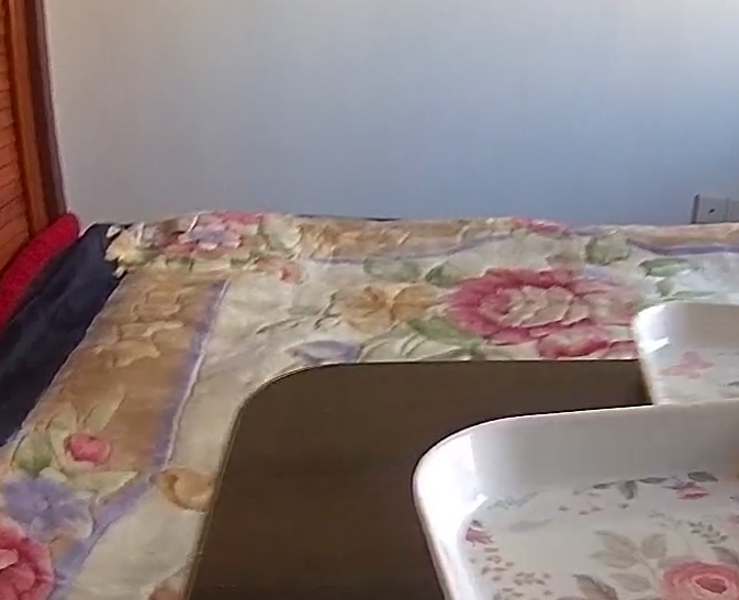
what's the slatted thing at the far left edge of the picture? an orange-brown wooden panel, maybe a shutter or door
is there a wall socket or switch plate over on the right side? yes, on the wall
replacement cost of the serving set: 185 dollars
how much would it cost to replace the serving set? replacing the serving set would cost 185 dollars.
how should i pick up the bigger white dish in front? grip it by its raised rim and keep it level so it doesn't tip or knock the other one.
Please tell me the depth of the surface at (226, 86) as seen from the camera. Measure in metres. 2.00 m
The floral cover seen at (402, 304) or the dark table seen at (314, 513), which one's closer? The dark table
